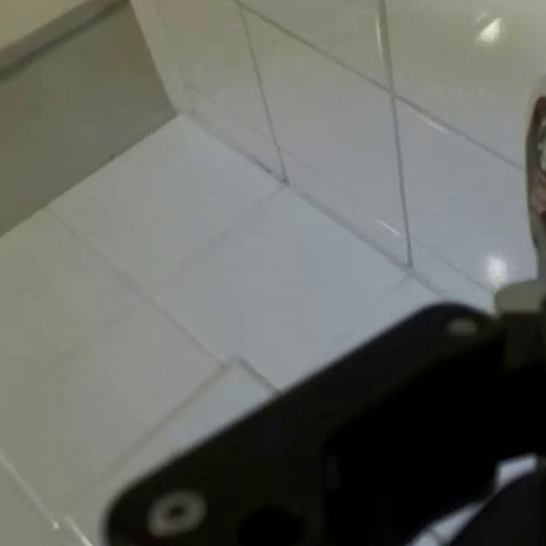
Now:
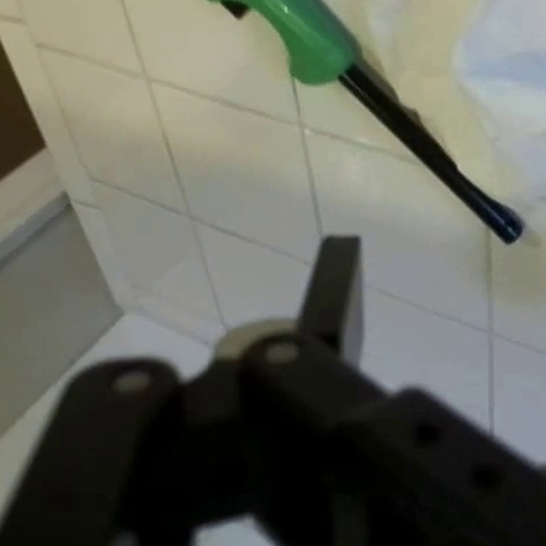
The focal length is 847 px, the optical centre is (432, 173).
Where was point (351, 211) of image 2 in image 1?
[422, 8]
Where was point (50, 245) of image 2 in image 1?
[117, 26]
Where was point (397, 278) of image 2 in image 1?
[478, 117]
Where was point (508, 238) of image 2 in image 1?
out of view
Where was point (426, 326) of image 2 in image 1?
[508, 188]
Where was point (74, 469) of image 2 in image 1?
on the gripper
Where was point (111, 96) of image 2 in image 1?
out of view
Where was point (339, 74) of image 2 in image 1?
out of view
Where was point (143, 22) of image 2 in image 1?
out of view
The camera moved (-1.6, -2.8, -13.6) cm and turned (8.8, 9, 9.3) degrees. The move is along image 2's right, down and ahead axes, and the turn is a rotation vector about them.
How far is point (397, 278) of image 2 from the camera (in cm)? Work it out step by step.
In image 1: (478, 117)
Lens distortion: small
Corrected for the turn = (478, 117) rotated by (-8.8, -9, -9.3) degrees = (346, 251)
Shift in x = 346 - 397 = -51 px
Pixels from centre = 346 - 432 = -86 px
Depth = (focal length · move right - pixels from centre · move ahead) / shift = (847 · (-1.6) - (-86) · (-13.6)) / (-51) = (-1355.2 - 1169.6) / (-51) = -2524.8 / (-51) = 49.5 cm
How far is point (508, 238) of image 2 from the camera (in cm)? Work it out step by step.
In image 1: out of view, so can't triangulate
Estimated depth ≈ 40.6 cm
